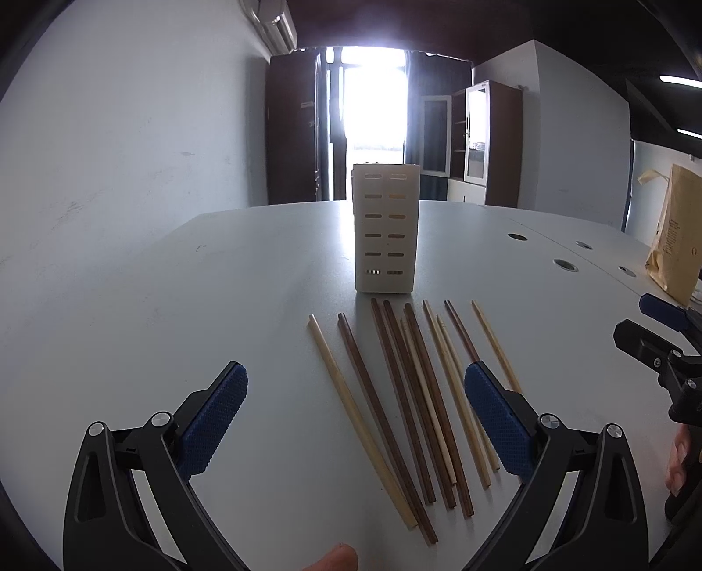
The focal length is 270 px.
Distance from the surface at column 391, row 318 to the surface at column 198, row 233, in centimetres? 55.5 cm or so.
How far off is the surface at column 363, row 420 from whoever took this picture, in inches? Estimated at 6.8 in.
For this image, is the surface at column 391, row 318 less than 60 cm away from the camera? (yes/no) yes
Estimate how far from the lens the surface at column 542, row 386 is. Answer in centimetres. It's about 17.8 cm away.
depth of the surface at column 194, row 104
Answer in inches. It's 31.7 in away.
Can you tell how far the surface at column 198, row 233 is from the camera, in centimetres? 58.2 cm or so.
